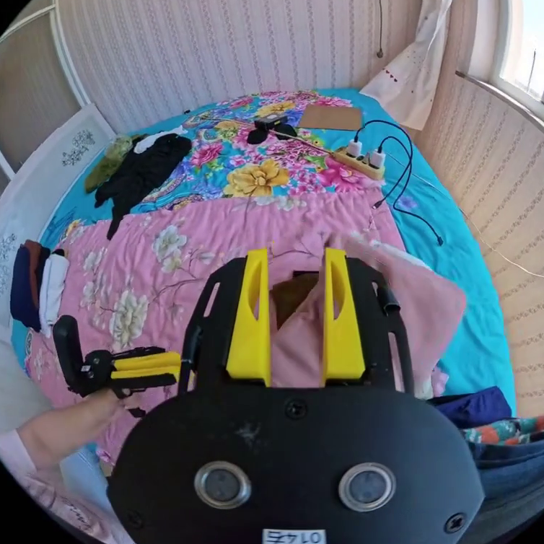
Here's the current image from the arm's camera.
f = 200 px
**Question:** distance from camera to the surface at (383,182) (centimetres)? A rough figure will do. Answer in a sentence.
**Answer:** The surface at (383,182) sits 53 centimetres from the camera.

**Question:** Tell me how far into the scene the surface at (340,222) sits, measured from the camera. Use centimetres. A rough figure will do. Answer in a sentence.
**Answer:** The surface at (340,222) appears at a camera distance of 49 centimetres.

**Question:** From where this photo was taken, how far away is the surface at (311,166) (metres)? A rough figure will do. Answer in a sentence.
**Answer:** The camera is separated from the surface at (311,166) by 0.62 metres.

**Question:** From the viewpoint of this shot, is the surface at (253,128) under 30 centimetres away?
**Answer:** No.

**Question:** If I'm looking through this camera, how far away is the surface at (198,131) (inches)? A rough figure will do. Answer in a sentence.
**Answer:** Relative to the camera, the surface at (198,131) sits at a depth of 36 inches.

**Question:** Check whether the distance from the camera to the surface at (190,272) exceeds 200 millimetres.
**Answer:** Yes.

